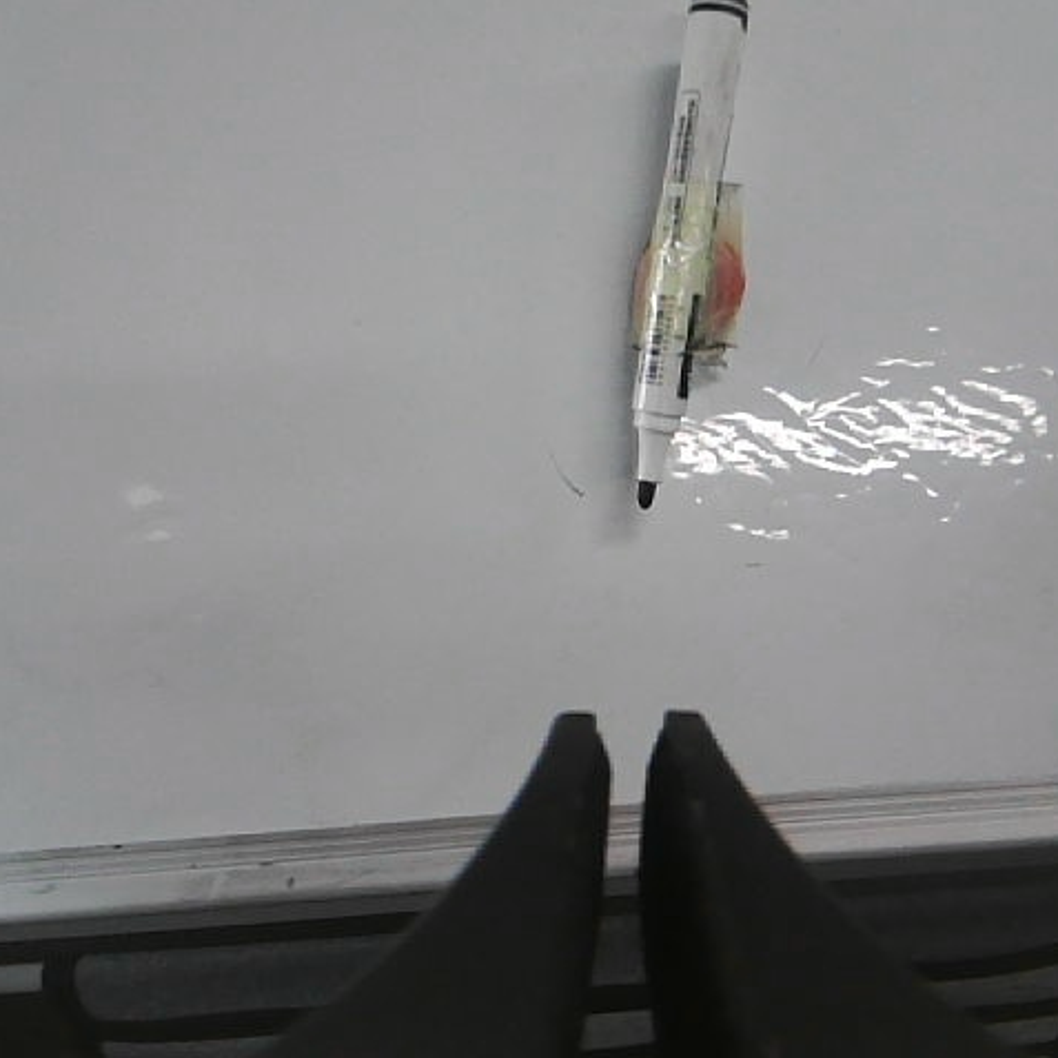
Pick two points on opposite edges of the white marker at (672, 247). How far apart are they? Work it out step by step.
True size ≈ 1.6 cm
Opposite edges: (648, 244), (710, 253)
Size in the image = √((710 − 648)² + (253 − 244)²) = 63 px
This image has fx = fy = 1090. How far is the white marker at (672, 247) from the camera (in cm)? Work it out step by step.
Depth = focal length × true size ÷ size in the image = 1090 × 1.6 ÷ 63 = 27.7 cm
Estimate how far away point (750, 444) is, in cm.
30.9
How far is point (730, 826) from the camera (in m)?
0.089
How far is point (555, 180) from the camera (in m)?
0.306
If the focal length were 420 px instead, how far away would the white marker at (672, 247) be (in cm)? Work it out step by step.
Depth = focal length × true size ÷ size in the image = 420 × 1.6 ÷ 63 = 10.7 cm
